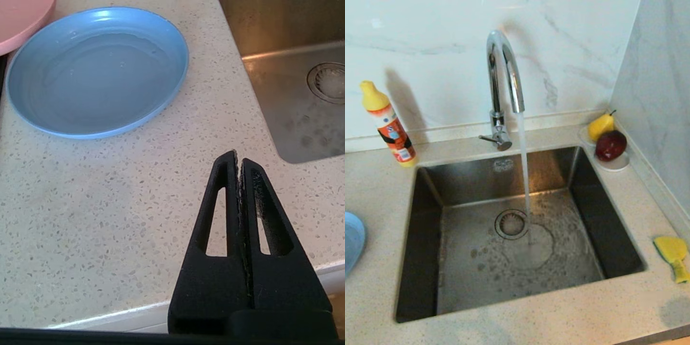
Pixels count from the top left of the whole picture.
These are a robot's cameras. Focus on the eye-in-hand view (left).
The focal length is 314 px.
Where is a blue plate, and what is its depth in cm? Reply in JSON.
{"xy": [97, 69], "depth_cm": 38.4}
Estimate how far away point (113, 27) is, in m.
0.409
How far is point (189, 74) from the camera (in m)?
0.377
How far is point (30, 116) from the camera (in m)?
0.327
